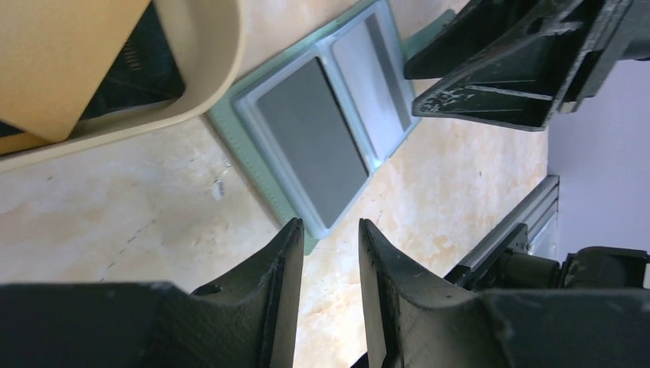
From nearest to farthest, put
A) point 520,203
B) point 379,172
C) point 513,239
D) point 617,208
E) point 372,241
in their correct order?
1. point 372,241
2. point 379,172
3. point 513,239
4. point 520,203
5. point 617,208

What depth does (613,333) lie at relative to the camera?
1.19 inches

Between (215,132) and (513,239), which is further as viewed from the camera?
(513,239)

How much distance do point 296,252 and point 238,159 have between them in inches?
2.90

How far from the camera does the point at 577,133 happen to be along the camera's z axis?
1.965 ft

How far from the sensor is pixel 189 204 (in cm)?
15.4

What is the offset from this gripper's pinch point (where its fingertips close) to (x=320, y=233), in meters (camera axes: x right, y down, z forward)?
(-0.006, 0.009, 0.043)

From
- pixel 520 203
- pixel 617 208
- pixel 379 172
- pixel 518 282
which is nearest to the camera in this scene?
pixel 379 172

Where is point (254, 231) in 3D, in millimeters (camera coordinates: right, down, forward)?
(-41, 26, 180)

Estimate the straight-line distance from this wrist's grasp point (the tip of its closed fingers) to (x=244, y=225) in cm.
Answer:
5.3

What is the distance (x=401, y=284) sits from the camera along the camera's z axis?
76 millimetres

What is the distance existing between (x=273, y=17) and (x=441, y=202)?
9.02 inches

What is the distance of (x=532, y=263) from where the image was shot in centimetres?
40.8

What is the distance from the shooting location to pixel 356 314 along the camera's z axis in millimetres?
250

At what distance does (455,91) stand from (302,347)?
18.9 centimetres

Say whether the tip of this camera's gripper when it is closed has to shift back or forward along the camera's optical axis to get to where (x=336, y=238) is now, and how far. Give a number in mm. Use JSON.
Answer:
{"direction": "forward", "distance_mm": 77}

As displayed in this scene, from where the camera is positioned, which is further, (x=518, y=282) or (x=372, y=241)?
(x=518, y=282)

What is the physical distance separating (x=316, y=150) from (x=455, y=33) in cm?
12.7

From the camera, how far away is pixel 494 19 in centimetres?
21.1

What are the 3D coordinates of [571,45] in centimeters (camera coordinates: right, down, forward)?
(12.5, -7.1, 16.9)

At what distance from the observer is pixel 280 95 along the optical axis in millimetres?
166

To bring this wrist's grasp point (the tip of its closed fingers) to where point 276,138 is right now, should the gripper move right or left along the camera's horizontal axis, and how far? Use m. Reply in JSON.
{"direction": "left", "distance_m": 0.027}

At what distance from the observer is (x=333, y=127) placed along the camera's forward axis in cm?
19.5

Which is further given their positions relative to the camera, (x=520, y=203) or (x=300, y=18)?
(x=520, y=203)

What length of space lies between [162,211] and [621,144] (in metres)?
0.711

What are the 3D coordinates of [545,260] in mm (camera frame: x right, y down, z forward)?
(267, 95, 408)

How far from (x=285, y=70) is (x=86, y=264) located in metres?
0.123
